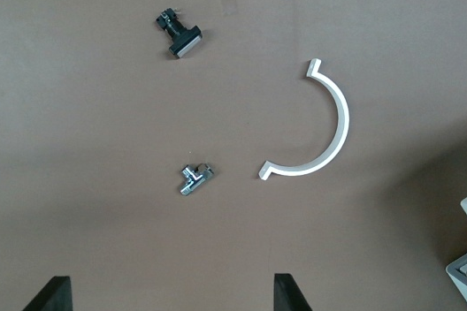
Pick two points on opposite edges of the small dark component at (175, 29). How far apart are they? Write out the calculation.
Real span ~ 6.4 cm
Endpoints: (162, 13), (191, 48)
Apparent span = sqrt((191 - 162)**2 + (48 - 13)**2) = 45 px
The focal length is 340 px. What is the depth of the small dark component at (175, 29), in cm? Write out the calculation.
Depth = focal length * real span / apparent span = 340 * 6.4 / 45 = 48.4 cm
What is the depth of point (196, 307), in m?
0.589
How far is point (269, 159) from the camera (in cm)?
53.6
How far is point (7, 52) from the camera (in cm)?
49.9
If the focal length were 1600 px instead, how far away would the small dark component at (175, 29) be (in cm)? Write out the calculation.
Depth = focal length * real span / apparent span = 1600 * 6.4 / 45 = 227.6 cm
